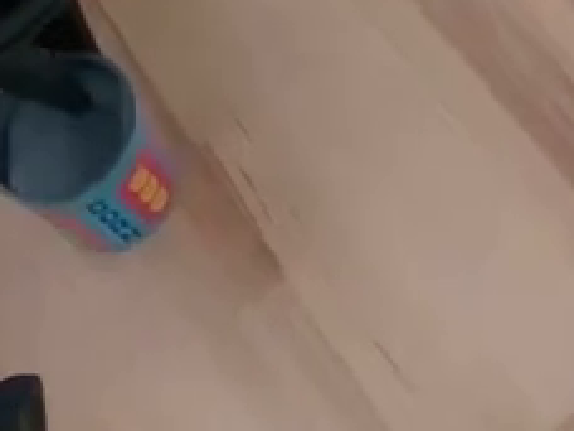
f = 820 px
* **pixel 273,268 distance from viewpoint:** 13.1 in.
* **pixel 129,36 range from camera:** 15.1 in.
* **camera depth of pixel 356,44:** 14.2 in.
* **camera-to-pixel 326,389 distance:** 12.3 in.
